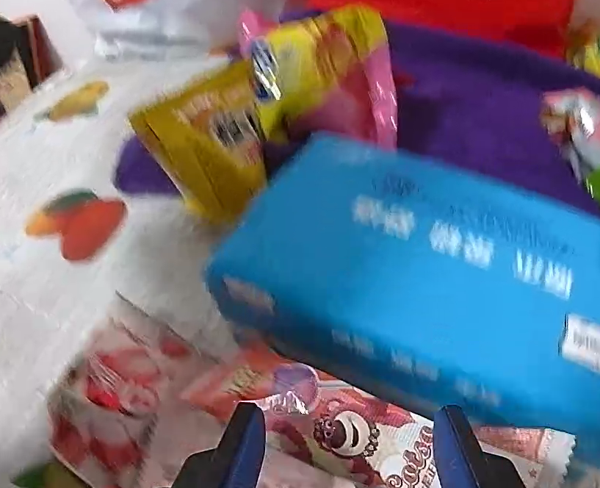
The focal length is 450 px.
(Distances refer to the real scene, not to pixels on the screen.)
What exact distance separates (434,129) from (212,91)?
154 millimetres

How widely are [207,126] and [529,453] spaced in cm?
17.7

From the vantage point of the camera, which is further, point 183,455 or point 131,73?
point 131,73

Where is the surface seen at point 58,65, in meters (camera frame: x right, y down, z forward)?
(-0.460, -0.349, 0.725)

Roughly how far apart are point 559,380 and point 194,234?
0.629 feet

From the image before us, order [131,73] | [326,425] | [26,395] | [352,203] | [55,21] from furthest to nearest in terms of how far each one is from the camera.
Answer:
[55,21] > [131,73] > [26,395] > [352,203] > [326,425]

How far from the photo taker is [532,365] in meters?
0.113

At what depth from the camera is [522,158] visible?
0.841ft

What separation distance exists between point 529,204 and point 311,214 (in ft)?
0.264

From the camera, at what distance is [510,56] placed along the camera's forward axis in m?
0.310

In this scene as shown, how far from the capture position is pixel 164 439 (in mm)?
150

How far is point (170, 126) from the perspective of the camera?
18.5cm

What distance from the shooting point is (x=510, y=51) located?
1.014 feet

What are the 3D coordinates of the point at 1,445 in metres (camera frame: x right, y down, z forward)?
(-0.144, 0.087, 0.163)

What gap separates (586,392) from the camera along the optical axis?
10.5cm

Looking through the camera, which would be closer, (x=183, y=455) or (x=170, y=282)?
(x=183, y=455)

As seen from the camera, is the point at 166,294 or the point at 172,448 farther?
the point at 166,294

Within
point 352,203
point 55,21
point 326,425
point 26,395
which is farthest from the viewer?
point 55,21

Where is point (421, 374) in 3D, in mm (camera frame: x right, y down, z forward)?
(36, 39, 127)

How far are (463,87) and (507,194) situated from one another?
0.649 feet

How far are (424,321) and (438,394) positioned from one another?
0.025 metres

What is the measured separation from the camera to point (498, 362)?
11.6 cm

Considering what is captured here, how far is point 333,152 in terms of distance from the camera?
18.1cm
